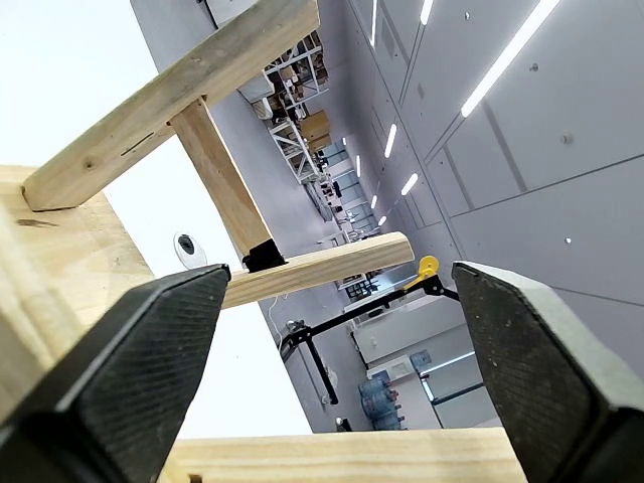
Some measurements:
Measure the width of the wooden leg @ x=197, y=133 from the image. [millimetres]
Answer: 24
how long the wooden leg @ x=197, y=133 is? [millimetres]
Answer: 96
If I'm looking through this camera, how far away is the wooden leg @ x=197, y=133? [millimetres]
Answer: 196
